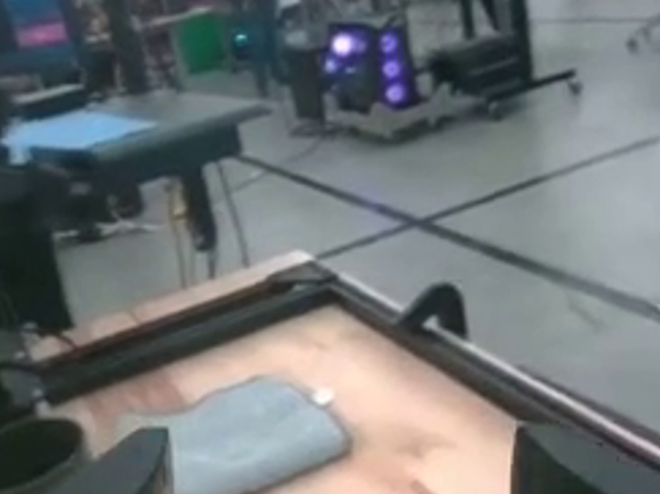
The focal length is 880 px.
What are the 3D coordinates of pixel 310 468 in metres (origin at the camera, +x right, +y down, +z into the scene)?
(-0.015, 0.162, 0.635)

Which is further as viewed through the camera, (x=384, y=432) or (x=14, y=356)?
(x=14, y=356)

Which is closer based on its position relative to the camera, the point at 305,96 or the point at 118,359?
the point at 118,359

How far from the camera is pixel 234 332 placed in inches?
34.81

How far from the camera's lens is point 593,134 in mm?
4298

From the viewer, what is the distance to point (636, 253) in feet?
9.902

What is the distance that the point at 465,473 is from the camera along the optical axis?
600 mm

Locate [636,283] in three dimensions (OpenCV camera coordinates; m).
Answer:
(0.939, 0.119, 2.806)

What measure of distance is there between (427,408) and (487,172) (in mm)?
3503

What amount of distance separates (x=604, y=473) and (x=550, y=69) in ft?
17.933

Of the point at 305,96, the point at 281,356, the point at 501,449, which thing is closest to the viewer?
the point at 501,449

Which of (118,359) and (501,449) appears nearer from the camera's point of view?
(501,449)

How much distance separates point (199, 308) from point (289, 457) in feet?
1.061

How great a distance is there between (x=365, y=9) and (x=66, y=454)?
486.3cm

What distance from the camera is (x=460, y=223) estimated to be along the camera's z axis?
11.709 ft

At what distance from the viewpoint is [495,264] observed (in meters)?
3.139

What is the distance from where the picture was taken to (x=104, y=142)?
1211mm

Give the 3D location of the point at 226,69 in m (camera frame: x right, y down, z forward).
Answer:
(-0.676, -1.130, 5.700)

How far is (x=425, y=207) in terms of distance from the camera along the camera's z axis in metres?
3.844

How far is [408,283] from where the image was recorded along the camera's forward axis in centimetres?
312.8

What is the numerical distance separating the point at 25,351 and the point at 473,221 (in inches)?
112.23

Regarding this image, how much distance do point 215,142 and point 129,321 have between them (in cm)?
41.0

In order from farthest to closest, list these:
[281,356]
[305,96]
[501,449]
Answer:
[305,96] > [281,356] > [501,449]
